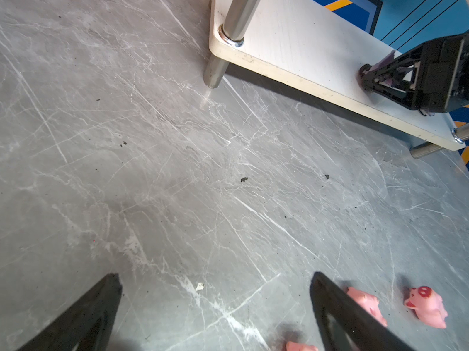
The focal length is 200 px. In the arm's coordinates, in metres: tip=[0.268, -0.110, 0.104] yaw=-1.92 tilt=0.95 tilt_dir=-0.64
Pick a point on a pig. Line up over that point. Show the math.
Pig: at (424, 301)
Spot straight below the gripper: (172, 277)
Gap right in the image ≈ 0.308 m
Gap up in the image ≈ -0.030 m
Image right, in the arm's axes = (cos(yaw), sin(yaw)) = (cos(-1.92), sin(-1.92)) = (-0.342, -0.940)
Image up, in the arm's axes = (-sin(yaw), cos(yaw)) = (0.940, -0.342)
Move = gap right × image right + gap up × image up = 0.308 × (-0.342, -0.940) + (-0.030) × (0.940, -0.342) = (-0.134, -0.279) m
New position = tip + move = (0.268, -0.110) + (-0.134, -0.279) = (0.134, -0.389) m
Distance to move = √((-0.134)² + (-0.279)²) = 0.310 m
Lined up before moving (within 0.02 m)? 0.310 ≥ 0.02, so no
